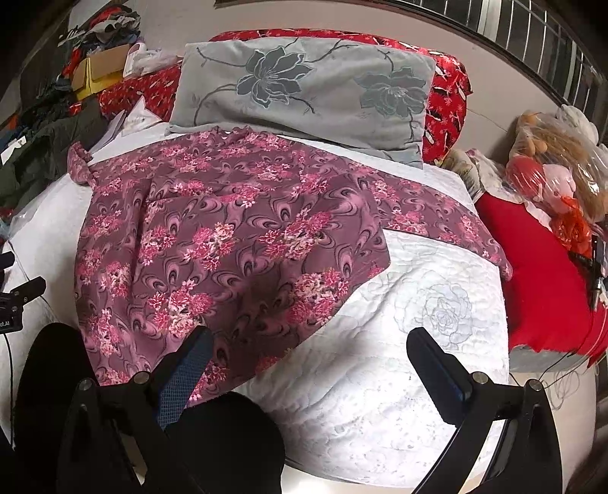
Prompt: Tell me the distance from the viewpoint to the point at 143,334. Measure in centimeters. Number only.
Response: 17.2

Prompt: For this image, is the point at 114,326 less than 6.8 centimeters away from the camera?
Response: no

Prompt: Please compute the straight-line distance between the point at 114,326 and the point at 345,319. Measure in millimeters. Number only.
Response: 240

